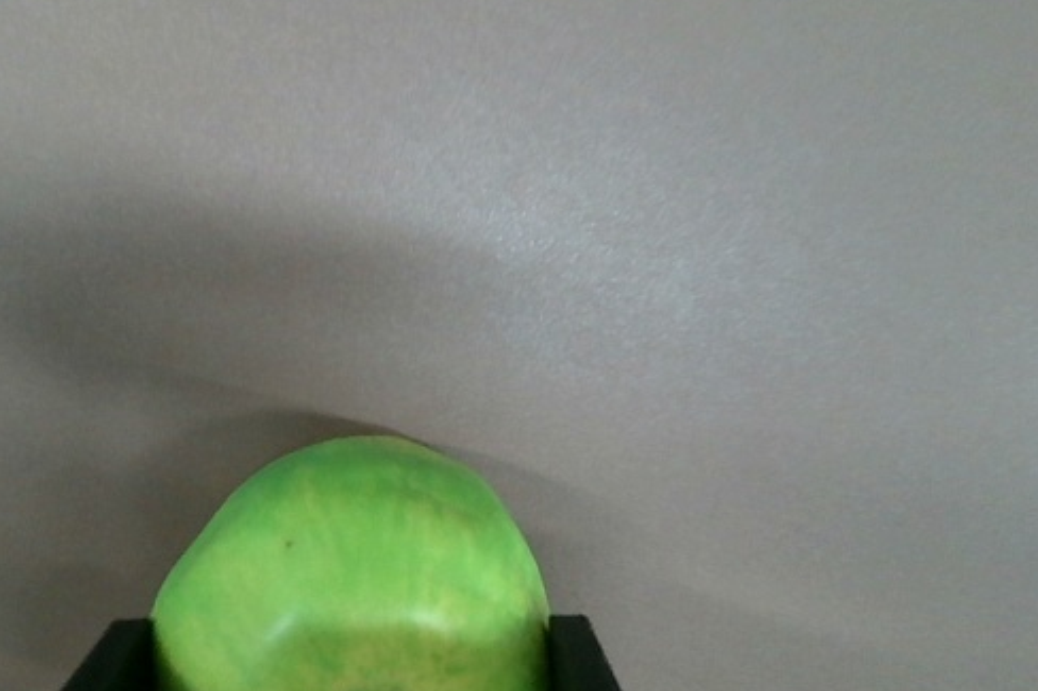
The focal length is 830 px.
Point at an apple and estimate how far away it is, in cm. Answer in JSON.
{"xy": [349, 619], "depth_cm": 12.9}
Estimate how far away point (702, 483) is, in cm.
19.5
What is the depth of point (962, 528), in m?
0.198
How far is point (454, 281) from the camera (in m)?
0.188
